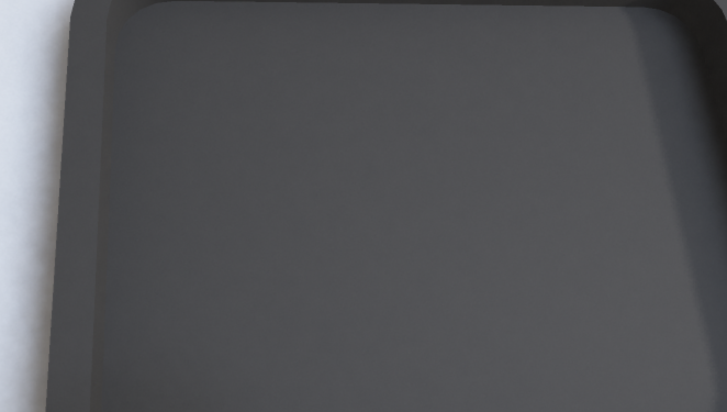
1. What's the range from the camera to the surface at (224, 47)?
6.8 in
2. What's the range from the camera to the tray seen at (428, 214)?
6.4 in
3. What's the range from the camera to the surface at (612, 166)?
6.8 in
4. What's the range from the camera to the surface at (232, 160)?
6.4 in
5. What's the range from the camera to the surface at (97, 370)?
5.4 in
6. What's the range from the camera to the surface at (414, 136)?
6.7 in
